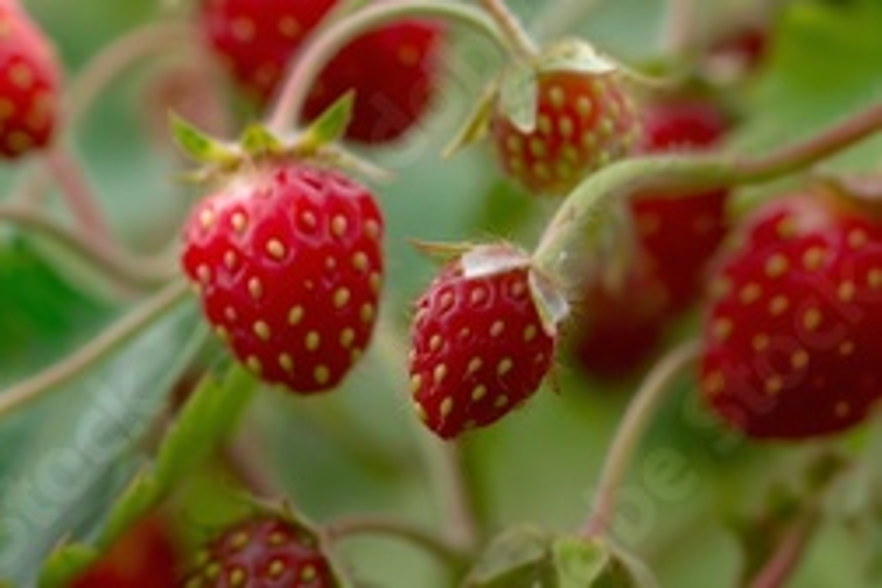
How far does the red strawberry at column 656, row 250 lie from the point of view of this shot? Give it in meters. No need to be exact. 0.31
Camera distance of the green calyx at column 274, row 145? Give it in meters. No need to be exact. 0.27
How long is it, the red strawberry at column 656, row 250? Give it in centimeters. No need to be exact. 2
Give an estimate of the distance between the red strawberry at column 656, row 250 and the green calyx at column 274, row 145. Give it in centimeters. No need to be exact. 5
